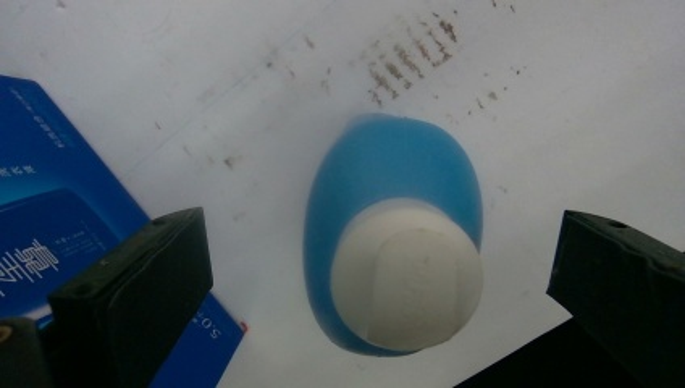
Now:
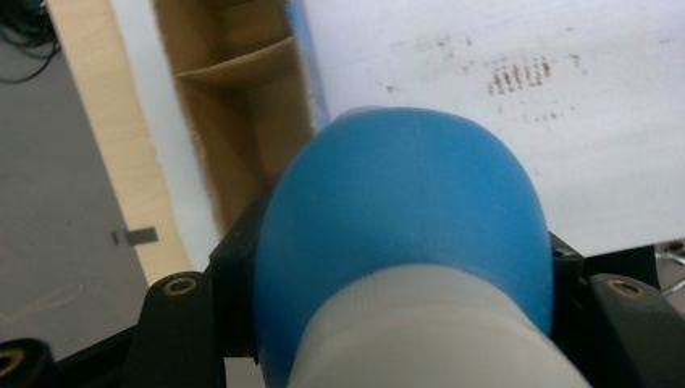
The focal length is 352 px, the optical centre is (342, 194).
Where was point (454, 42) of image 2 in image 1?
[289, 53]
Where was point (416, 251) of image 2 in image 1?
moved
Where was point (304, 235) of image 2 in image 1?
moved
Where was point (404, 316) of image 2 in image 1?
moved
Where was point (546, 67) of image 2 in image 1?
[447, 26]
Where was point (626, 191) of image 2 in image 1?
[660, 160]
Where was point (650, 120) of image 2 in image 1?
[654, 35]
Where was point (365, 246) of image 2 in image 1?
moved
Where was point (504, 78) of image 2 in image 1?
[390, 72]
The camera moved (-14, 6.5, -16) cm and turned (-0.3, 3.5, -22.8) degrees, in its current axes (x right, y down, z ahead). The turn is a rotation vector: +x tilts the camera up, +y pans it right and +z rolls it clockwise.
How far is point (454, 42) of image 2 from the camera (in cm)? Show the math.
Match in image 1: (289, 53)
Lens distortion: small
With the camera's turn undone = (289, 53) rotated by (0.3, -3.5, 22.8) degrees = (327, 36)
Shift in x = 327 - 454 = -127 px
Pixels from centre = 327 - 342 = -15 px
Depth = (focal length * move right - pixels from centre * move ahead) / shift = (352 * (-14) - (-15) * (-16)) / (-127) = (-4928 - 240) / (-127) = -5168 / (-127) = 40.7 cm
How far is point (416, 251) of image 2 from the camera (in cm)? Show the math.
Match in image 1: it moved, so can't triangulate
Depth ≈ 6.6 cm
